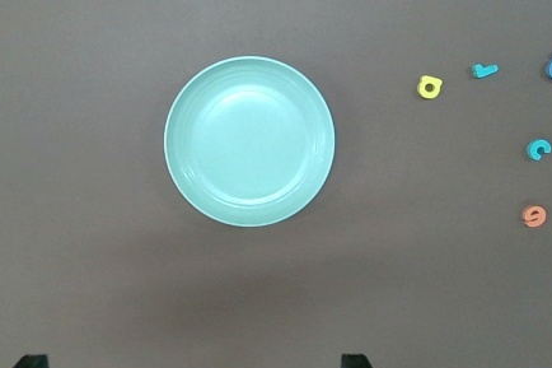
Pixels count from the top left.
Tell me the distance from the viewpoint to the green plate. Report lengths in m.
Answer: 0.587
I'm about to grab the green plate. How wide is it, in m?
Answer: 0.196
